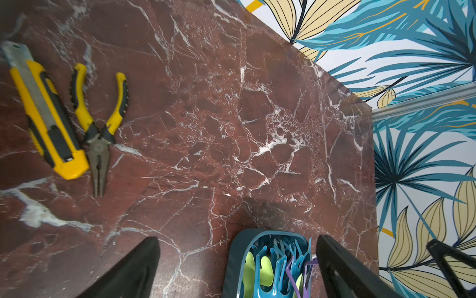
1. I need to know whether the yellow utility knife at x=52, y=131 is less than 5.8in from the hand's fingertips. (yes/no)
No
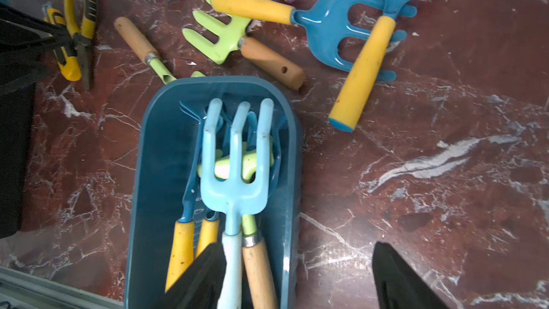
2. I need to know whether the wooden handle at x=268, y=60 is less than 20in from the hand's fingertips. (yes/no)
Yes
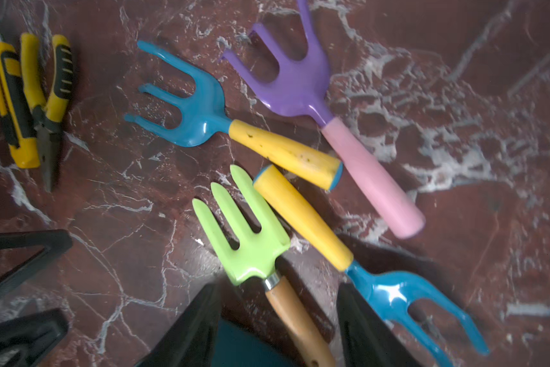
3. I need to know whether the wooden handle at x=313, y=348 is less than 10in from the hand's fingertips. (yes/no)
Yes
